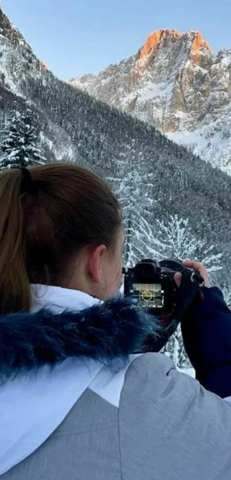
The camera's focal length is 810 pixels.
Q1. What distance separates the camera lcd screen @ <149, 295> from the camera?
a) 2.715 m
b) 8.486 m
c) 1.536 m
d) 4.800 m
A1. c) 1.536 m

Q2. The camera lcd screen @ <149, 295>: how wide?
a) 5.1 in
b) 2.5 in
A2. b) 2.5 in

